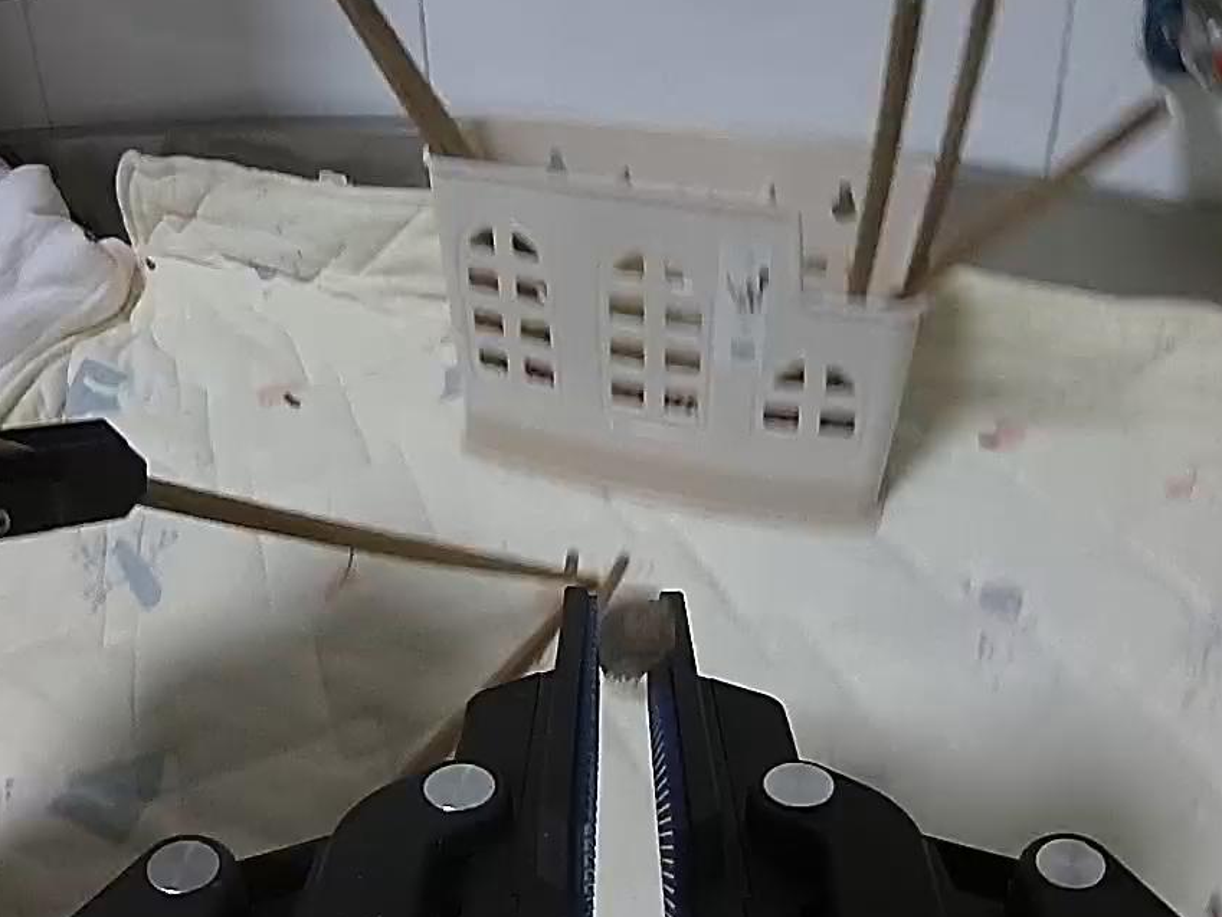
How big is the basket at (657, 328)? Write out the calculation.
Actual span: about 18.6 cm
Edges: (451, 303), (913, 339)
Span in the image = sqrt((913 - 451)^2 + (339 - 303)^2) = 463 px
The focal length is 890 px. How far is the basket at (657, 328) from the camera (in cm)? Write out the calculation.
Depth = focal length * actual span / span in the image = 890 * 18.6 / 463 = 35.8 cm
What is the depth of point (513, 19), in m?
0.43
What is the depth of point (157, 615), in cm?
32.5
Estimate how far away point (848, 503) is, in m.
0.36
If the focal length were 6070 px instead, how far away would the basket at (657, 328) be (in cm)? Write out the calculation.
Depth = focal length * actual span / span in the image = 6070 * 18.6 / 463 = 243.8 cm
